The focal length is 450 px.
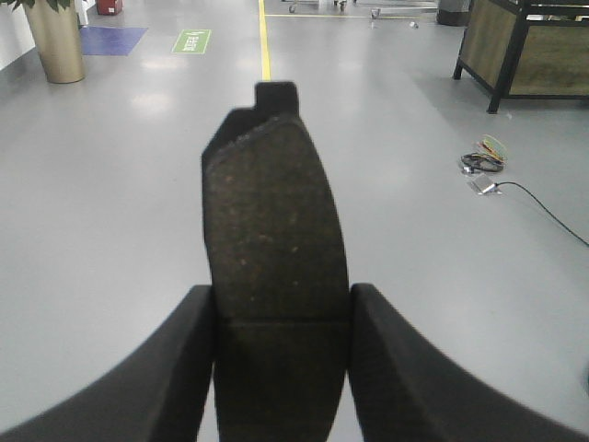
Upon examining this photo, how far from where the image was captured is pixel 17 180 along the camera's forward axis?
202.9 centimetres

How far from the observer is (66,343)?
1.306 meters

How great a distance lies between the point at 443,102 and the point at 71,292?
7.906 ft

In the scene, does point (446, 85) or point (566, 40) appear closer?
point (566, 40)

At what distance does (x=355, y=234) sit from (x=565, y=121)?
179.5cm

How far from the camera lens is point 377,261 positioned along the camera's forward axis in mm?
1635

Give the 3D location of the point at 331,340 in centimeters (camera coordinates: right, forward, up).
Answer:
(1.2, 11.4, -3.5)

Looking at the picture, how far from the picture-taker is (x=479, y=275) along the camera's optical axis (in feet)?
5.228

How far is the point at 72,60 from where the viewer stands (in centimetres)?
300.4

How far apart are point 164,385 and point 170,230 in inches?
67.74

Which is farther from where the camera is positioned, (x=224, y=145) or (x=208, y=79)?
(x=208, y=79)

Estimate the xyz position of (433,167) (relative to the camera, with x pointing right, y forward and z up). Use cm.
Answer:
(72.7, 222.3, 16.2)

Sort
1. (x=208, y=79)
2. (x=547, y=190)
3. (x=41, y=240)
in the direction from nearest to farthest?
(x=41, y=240) < (x=547, y=190) < (x=208, y=79)

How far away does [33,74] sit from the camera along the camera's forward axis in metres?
3.209

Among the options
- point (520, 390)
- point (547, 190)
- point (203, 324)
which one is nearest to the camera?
point (203, 324)

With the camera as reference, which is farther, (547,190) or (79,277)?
(547,190)

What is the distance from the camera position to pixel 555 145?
2448mm

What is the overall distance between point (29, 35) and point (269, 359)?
3.766 meters

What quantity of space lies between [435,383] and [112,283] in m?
1.568

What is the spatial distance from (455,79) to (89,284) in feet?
9.300

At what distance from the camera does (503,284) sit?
1.561 metres

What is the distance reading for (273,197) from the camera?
111 millimetres

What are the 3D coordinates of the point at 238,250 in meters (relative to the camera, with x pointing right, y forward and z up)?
(-0.011, 0.111, -0.012)
